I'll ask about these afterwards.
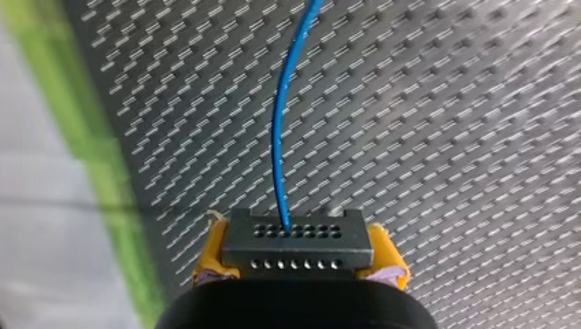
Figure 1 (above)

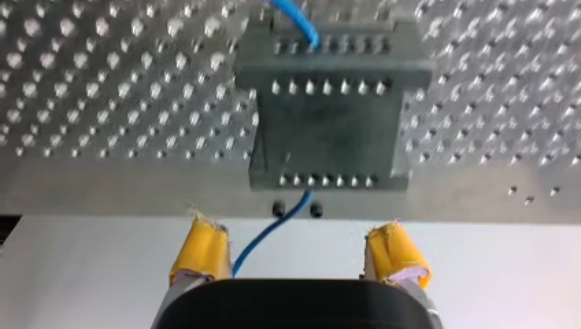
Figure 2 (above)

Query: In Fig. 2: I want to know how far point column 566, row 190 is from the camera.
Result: Estimated at 29cm.
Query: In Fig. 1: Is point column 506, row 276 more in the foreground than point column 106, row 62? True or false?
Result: false
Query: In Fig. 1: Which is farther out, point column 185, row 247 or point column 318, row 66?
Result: Point column 185, row 247 is deeper.
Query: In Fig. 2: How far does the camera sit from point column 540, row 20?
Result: The depth is 21cm.
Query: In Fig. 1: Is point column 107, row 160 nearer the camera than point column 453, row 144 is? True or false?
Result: false
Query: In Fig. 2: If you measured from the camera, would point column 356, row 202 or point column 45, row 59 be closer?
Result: Point column 45, row 59 is nearer.
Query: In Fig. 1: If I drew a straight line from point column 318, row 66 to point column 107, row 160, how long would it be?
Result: Around 22cm.
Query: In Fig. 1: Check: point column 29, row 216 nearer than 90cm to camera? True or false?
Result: true
